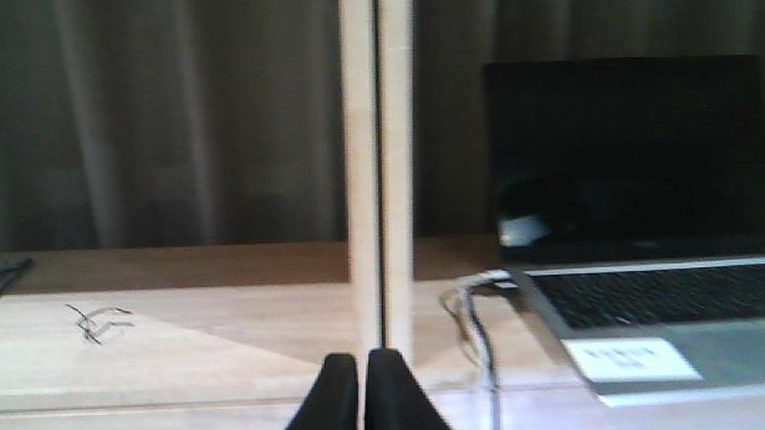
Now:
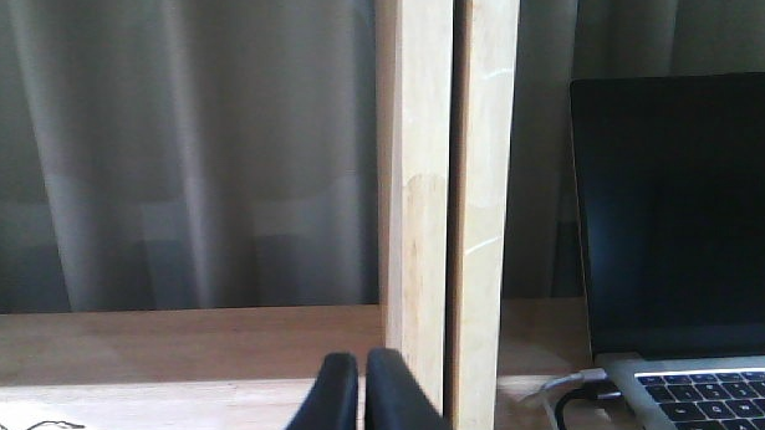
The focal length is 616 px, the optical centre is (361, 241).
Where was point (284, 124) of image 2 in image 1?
[270, 100]
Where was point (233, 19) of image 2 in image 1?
[229, 17]
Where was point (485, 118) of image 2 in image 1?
[394, 76]
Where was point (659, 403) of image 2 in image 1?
[538, 287]
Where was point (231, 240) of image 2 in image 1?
[229, 194]
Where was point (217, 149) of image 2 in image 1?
[217, 120]
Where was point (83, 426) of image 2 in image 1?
[130, 312]
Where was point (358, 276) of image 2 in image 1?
[331, 222]
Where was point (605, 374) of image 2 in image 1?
[504, 272]
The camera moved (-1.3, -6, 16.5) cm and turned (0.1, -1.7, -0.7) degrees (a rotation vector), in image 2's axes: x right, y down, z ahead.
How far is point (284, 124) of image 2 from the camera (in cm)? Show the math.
Match in image 1: (270, 100)
Lens distortion: small
Corrected for the turn = (270, 100) rotated by (-0.1, 1.7, 0.7) degrees = (290, 101)
Shift in y = 101 - 124 = -23 px
Pixels from centre = 101 - 241 = -140 px
Depth = (focal length × move down - pixels from centre × move ahead) / shift = (616 × (-6) - (-140) × 16.5) / (-23) = (-3696 - (-2310)) / (-23) = -1386 / (-23) = 60.3 cm
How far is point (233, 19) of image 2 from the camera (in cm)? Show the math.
Match in image 1: (229, 17)
Lens distortion: small
Corrected for the turn = (229, 17) rotated by (-0.1, 1.7, 0.7) degrees = (251, 18)
Shift in x = 251 - 233 = 18 px
Pixels from centre = 251 - 361 = -110 px
Depth = (focal length × move right - pixels from centre × move ahead) / shift = (616 × (-1.3) - (-110) × 16.5) / 18 = (-800.8 - (-1815)) / 18 = 1014.2 / 18 = 56.3 cm
